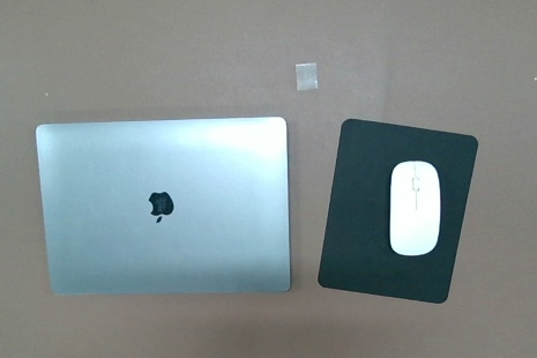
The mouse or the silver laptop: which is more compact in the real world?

the mouse

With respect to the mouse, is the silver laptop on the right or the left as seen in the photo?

left

